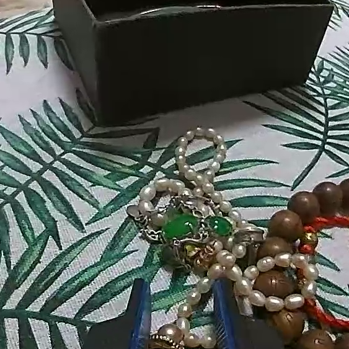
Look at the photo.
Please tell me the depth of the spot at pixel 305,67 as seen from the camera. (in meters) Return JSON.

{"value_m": 0.208}

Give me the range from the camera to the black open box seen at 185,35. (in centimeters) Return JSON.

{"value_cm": 15.7}

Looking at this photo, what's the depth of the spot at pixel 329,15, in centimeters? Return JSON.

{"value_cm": 18.0}

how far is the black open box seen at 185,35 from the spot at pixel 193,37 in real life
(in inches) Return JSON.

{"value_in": 0.2}

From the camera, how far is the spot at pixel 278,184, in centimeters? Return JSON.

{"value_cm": 17.0}

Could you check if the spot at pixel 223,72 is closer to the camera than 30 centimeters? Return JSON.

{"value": true}

